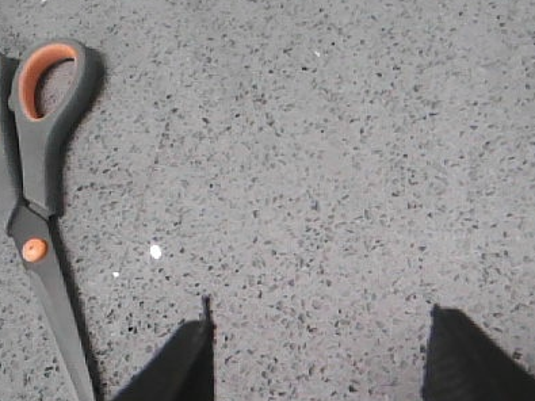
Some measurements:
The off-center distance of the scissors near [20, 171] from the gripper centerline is 13.2cm to the left.
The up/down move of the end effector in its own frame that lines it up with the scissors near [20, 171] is 2.8cm down.
